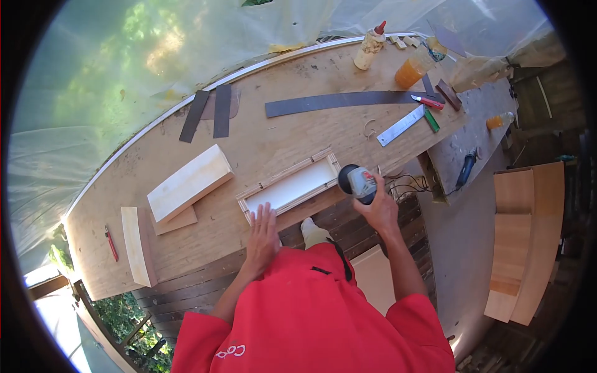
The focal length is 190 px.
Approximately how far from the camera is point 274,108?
58.1cm

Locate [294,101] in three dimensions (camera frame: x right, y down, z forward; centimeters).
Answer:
(-2.1, -25.2, 59.1)

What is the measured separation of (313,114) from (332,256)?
0.45 m

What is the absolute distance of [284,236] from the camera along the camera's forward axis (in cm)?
132.1

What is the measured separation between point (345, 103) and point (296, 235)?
3.151ft

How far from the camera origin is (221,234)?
0.54 metres

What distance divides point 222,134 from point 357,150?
436 mm

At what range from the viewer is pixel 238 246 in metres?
0.54

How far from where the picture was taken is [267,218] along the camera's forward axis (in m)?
0.45

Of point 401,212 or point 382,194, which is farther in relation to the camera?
point 401,212

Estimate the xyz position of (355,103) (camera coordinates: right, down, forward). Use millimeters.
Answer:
(188, -260, 608)

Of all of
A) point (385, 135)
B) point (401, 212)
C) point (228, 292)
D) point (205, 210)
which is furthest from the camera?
point (401, 212)

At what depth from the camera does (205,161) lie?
0.49 metres

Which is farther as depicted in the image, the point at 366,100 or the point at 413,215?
the point at 413,215

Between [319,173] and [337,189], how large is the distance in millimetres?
78

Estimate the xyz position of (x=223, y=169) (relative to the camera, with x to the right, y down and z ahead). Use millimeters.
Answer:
(-210, -23, 496)

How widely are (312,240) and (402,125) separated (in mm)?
625

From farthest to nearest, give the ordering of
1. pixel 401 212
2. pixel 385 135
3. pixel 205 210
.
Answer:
pixel 401 212 > pixel 385 135 > pixel 205 210

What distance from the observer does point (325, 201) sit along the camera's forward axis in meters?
0.58

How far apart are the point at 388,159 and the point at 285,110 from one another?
375 millimetres

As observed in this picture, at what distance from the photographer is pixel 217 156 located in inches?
19.69

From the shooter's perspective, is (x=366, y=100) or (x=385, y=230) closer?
(x=385, y=230)

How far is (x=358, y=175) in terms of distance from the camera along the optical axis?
461 millimetres
